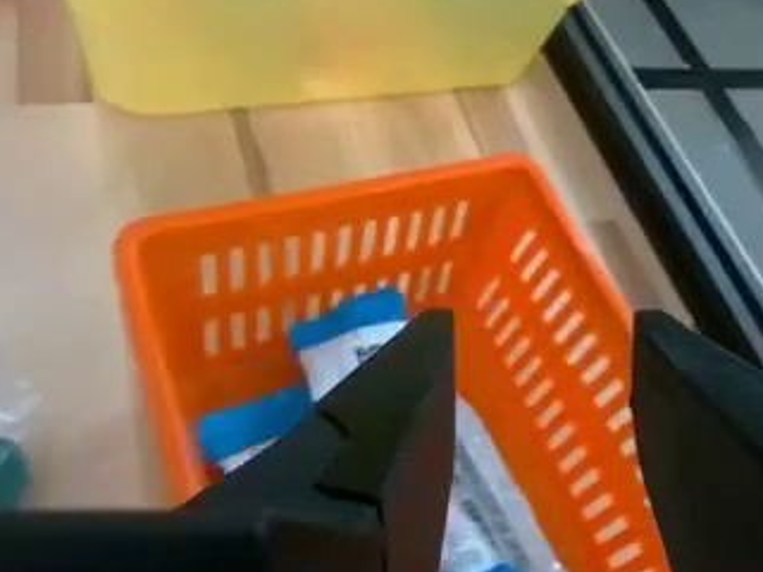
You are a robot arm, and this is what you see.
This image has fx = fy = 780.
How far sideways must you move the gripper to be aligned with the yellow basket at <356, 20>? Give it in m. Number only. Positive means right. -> -0.05
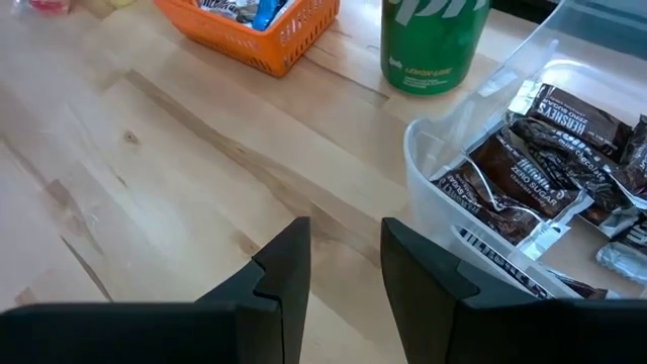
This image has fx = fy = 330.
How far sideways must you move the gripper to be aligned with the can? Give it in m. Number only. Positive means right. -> +0.05
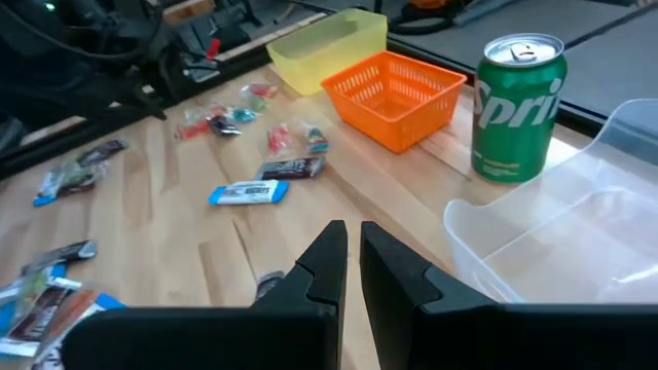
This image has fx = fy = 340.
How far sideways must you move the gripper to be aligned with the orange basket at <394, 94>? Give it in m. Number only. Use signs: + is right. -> +0.08
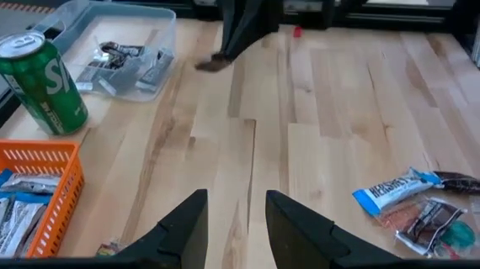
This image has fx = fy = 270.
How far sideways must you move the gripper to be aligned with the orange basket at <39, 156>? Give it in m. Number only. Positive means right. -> -0.21
